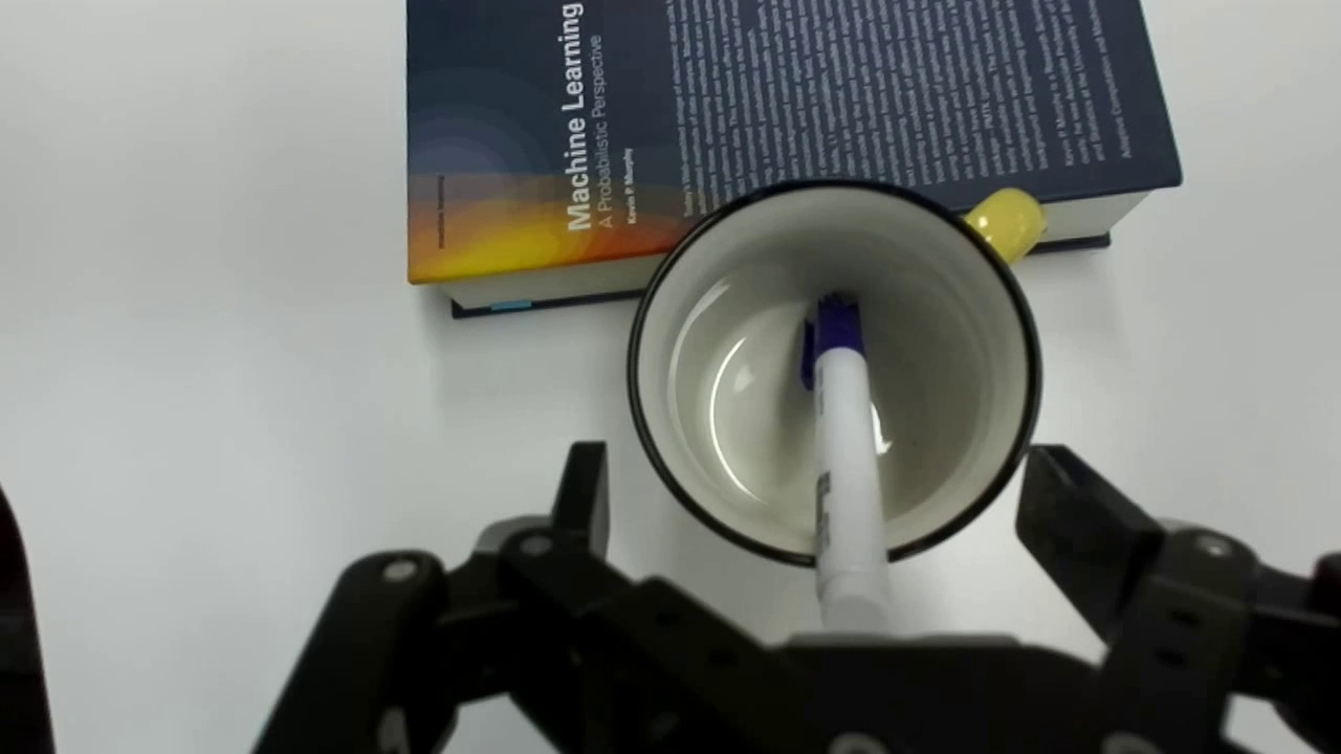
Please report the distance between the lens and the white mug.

9.3 in

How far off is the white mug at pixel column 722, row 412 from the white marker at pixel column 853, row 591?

3.6 in

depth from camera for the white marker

6.0 in

